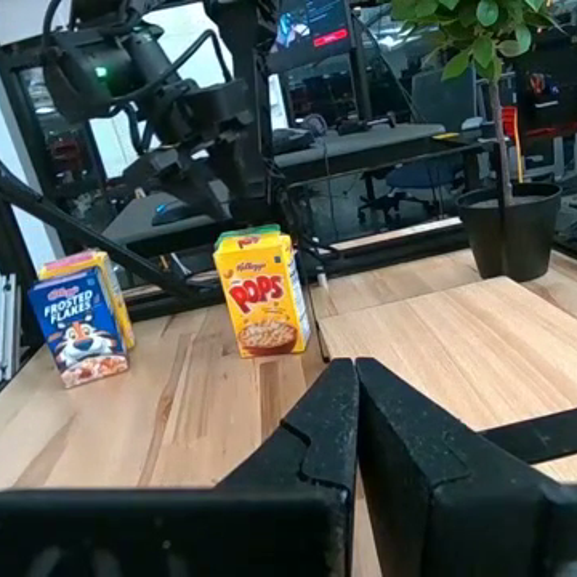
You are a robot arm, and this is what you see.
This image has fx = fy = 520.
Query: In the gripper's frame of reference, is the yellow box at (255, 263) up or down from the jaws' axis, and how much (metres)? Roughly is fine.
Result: 0.11 m down.
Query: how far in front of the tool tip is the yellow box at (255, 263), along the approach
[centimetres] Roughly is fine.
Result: 41 cm.
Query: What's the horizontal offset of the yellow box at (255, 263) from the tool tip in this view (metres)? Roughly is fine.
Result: 0.07 m to the left.
